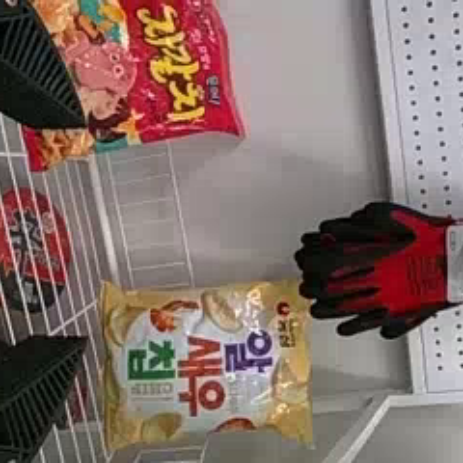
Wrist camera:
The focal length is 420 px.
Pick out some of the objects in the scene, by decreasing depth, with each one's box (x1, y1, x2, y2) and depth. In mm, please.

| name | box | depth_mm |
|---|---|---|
| yellow chip bag | [102, 282, 313, 451] | 450 |
| red snack bag | [25, 0, 243, 170] | 406 |
| red black work glove | [295, 203, 455, 338] | 405 |

